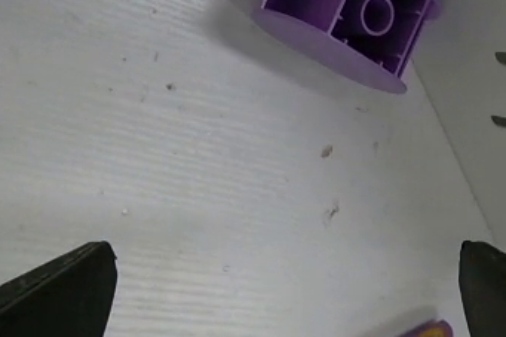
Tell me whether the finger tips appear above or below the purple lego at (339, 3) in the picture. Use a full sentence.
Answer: In the picture, the finger tips are below the purple lego at (339, 3).
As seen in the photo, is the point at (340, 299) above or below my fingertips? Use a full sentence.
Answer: In the photo, the point at (340, 299) is below the fingertips.
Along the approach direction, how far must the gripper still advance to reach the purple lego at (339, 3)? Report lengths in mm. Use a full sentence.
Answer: Along the tool axis, the purple lego at (339, 3) sits beyond the tool tip by 75 mm.
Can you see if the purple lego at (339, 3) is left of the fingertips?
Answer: no
